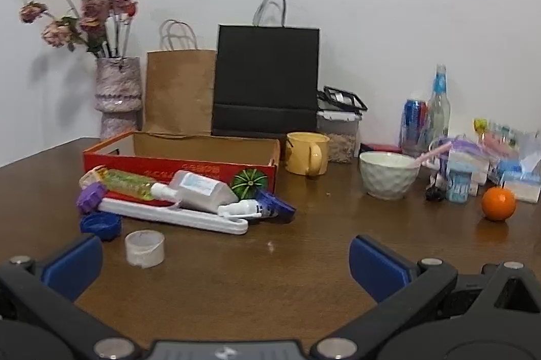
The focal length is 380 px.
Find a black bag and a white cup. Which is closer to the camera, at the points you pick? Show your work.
Black bag: pixel (266, 76), depth ≈ 90.0 cm
White cup: pixel (145, 248), depth ≈ 40.4 cm
Comparison: 40.4 < 90.0
Closer to the camera: white cup
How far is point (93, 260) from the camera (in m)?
0.115
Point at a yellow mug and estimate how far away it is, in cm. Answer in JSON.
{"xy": [307, 153], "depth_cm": 77.7}
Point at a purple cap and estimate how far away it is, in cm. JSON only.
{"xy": [91, 196], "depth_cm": 52.4}
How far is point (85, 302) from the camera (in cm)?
32.9
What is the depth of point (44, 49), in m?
1.121
